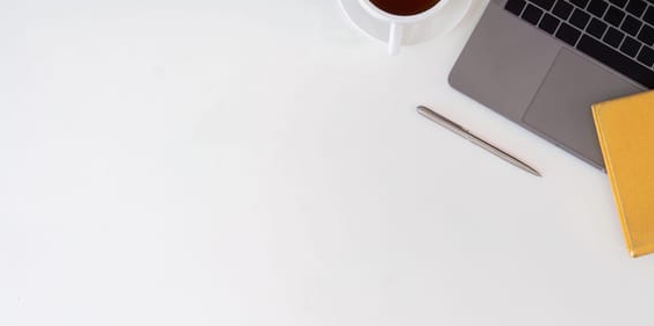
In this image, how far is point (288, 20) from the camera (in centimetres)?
89

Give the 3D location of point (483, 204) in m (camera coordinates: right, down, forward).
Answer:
(0.18, 0.05, 0.86)

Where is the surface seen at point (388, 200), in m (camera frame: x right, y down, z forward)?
(0.07, 0.04, 0.87)

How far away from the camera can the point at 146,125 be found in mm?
903

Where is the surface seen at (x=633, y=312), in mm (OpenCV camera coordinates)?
(349, 170, 845)

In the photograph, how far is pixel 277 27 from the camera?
2.92ft

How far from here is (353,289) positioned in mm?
874

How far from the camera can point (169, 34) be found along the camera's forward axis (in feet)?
2.97

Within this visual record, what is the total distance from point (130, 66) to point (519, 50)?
18.0 inches

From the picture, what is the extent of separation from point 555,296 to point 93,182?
1.84 feet

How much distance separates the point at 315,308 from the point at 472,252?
194mm

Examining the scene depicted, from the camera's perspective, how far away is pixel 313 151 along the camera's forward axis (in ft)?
2.89

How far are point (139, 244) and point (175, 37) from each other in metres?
0.25

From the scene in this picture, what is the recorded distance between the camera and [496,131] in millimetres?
860

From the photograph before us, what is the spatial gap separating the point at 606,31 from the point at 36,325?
75 cm

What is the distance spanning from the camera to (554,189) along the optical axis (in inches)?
33.6

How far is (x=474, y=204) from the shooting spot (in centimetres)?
86

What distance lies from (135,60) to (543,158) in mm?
494
